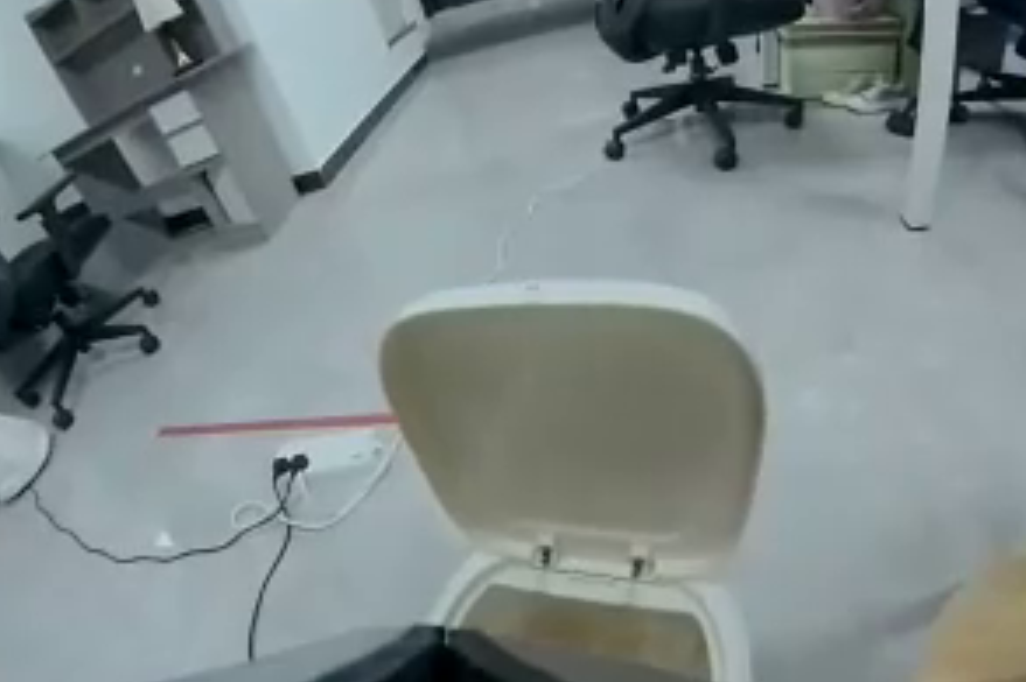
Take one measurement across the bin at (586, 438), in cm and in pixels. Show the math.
True size ≈ 18.3 cm
Edges: (422, 474), (751, 490)
Apparent size = √((751 − 422)² + (490 − 474)²) = 329 px
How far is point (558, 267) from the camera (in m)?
1.268
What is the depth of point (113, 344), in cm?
180.3
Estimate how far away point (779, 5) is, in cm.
111.2
